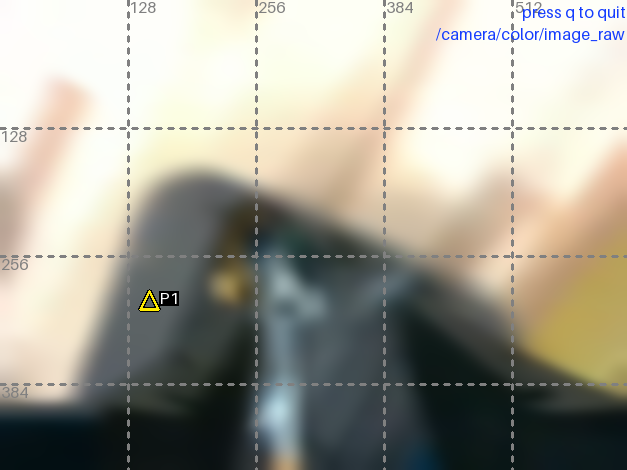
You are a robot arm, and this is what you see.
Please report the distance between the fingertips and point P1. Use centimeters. 16.2 cm
